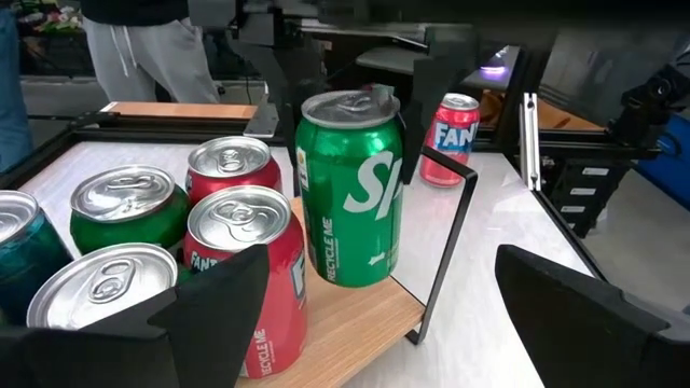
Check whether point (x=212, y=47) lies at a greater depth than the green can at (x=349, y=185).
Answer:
yes
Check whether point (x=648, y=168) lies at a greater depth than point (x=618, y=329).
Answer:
yes
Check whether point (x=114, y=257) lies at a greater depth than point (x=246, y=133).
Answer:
no
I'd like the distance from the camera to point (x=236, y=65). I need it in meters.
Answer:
Close to 2.99 m.
